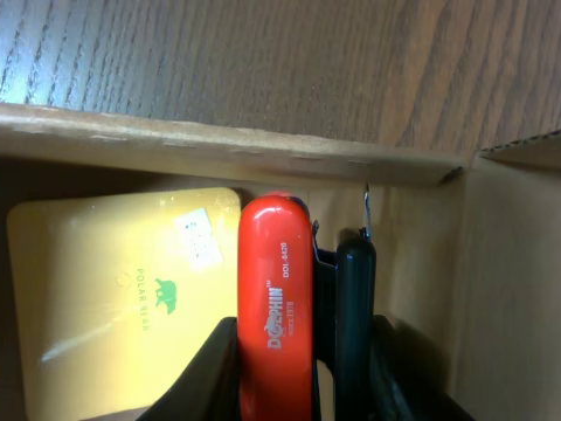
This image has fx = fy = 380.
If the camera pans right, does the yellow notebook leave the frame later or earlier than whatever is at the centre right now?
earlier
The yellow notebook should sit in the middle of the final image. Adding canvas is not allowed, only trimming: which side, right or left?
right
